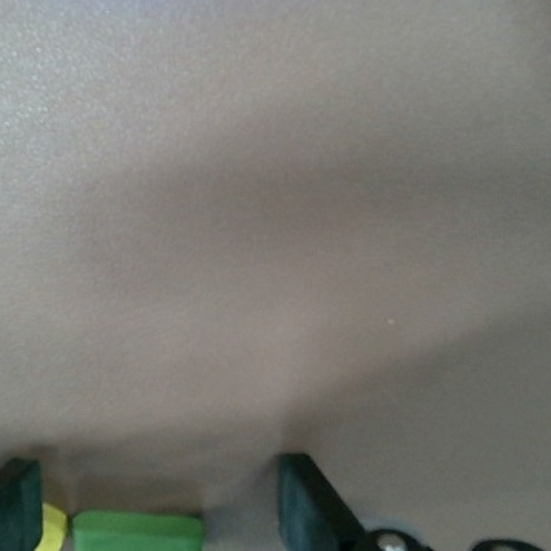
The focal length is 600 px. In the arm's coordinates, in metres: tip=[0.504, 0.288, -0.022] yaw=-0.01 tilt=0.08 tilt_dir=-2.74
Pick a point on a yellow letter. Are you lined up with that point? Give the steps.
Yellow letter: pixel (54, 533)
Spot straight below the gripper: (165, 471)
Error right in the picture ≈ -0.025 m
Error up in the picture ≈ -0.008 m
Picture right, in the arm's axes = (cos(yaw), sin(yaw)) = (cos(-0.01), sin(-0.01)) = (1.000, -0.010)
Picture up, in the arm's axes = (-sin(yaw), cos(yaw)) = (0.010, 1.000)
Move = error right × picture right + error up × picture up = -0.025 × (1.000, -0.010) + (-0.008) × (0.010, 1.000) = (-0.025, -0.008) m
New position = tip + move = (0.504, 0.288) + (-0.025, -0.008) = (0.479, 0.280) m
Length of the move = √((-0.025)² + (-0.008)²) = 0.026 m
Lined up (within 0.02 m)? 0.026 ≥ 0.02, so no
